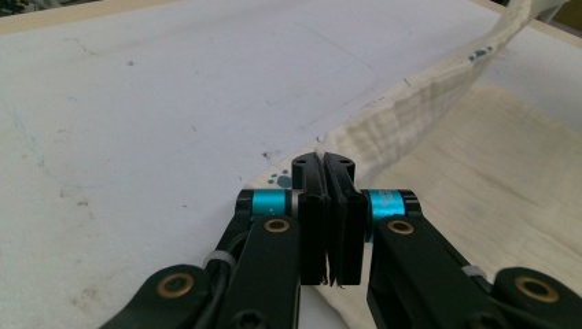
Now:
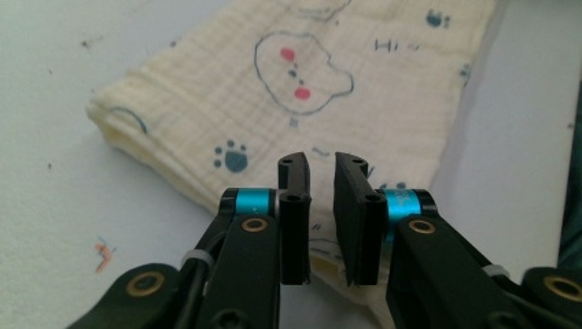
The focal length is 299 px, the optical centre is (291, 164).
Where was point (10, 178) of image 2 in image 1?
hidden
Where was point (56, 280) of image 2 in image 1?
out of view
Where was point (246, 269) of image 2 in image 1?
on the gripper
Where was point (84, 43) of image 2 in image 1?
[264, 154]
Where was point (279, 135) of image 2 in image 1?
hidden
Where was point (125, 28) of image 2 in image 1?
[295, 145]
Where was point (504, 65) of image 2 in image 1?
out of view
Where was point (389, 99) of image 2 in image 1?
hidden
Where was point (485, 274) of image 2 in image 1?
on the gripper
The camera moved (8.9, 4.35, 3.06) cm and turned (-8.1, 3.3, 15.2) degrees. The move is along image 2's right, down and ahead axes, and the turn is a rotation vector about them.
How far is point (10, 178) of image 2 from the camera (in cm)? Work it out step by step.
In image 1: hidden, so can't triangulate
Estimated depth ≈ 12.9 cm
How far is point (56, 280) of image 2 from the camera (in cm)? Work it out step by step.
In image 1: out of view, so can't triangulate
Estimated depth ≈ 10.7 cm
